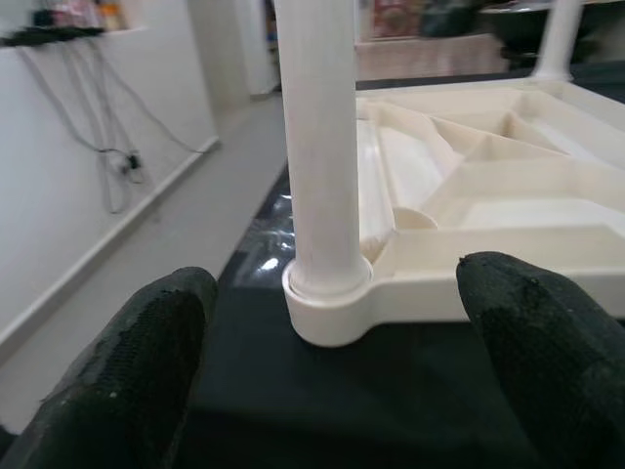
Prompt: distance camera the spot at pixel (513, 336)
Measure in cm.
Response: 7.6

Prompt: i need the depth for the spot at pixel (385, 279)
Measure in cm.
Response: 22.9

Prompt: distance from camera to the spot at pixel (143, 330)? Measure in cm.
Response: 7.1

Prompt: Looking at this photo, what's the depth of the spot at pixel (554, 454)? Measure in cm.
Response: 6.8

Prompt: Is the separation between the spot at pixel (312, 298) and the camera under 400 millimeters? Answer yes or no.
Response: yes

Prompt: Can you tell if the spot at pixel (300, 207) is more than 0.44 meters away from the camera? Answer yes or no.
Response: no

